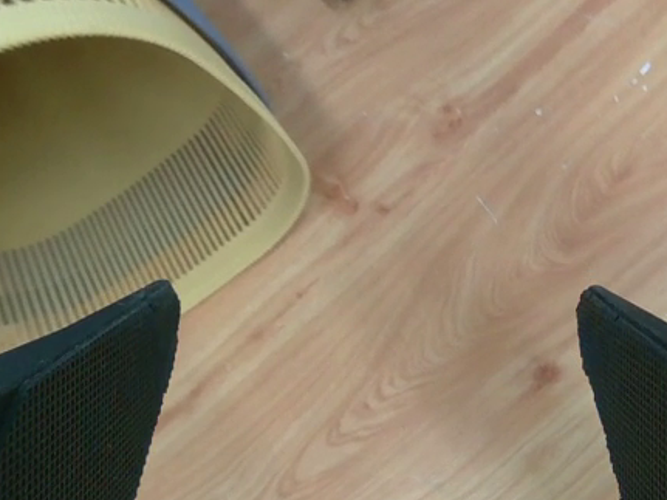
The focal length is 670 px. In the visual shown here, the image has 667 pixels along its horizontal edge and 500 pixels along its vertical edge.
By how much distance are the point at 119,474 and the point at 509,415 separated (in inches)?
11.77

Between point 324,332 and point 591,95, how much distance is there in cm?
22.4

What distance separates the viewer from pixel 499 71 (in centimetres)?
42.5

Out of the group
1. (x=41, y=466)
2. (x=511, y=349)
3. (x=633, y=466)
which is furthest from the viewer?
(x=511, y=349)

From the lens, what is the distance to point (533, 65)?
0.42 meters

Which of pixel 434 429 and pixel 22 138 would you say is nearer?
pixel 434 429

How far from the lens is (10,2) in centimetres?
24.6

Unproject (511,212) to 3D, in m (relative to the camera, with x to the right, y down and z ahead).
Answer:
(0.110, -0.023, 0.404)

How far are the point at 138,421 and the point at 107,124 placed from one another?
16.07 inches

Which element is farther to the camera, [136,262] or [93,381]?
[136,262]

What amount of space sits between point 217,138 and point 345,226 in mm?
111

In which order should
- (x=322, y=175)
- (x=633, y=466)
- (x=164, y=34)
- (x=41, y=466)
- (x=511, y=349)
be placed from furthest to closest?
(x=322, y=175)
(x=511, y=349)
(x=164, y=34)
(x=633, y=466)
(x=41, y=466)

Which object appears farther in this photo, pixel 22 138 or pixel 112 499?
pixel 22 138

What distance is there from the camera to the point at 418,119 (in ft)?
1.43

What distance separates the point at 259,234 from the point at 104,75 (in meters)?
0.18

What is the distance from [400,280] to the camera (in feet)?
1.37

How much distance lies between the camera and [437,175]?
1.389 feet

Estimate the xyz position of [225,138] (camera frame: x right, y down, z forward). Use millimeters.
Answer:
(-73, -76, 457)

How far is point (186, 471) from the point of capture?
17.06 inches

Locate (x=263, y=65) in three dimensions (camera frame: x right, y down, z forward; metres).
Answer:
(-0.050, -0.133, 0.480)

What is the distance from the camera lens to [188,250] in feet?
1.51

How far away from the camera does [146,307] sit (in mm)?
132

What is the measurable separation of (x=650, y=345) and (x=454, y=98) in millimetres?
345
